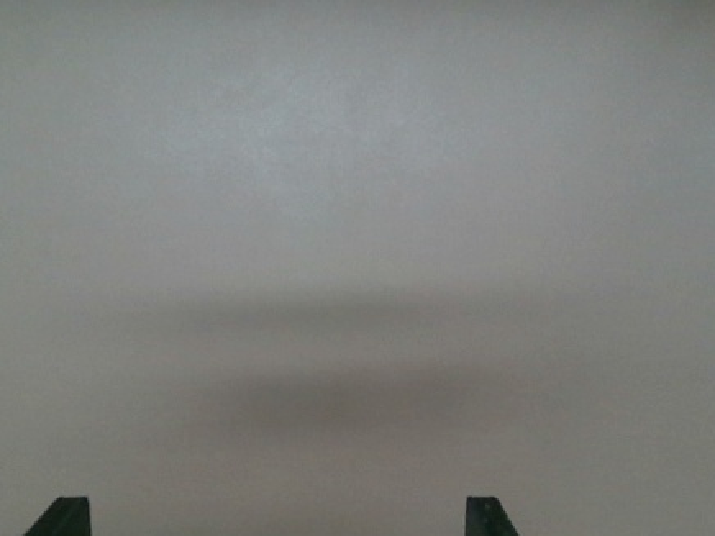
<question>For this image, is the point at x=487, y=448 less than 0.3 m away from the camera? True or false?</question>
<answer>false</answer>
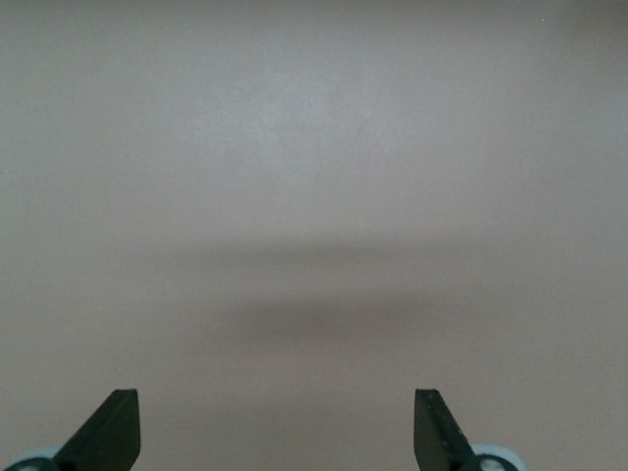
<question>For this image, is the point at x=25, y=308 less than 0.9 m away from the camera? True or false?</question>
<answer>true</answer>
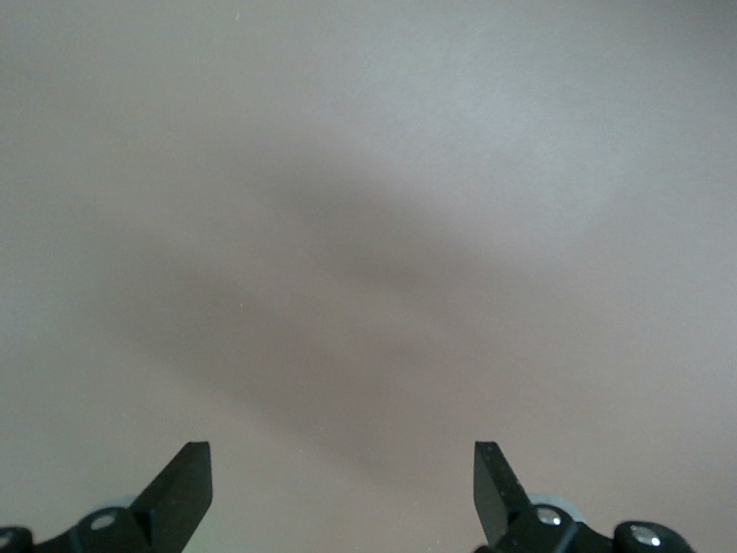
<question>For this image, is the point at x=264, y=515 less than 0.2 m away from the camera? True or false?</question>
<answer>false</answer>
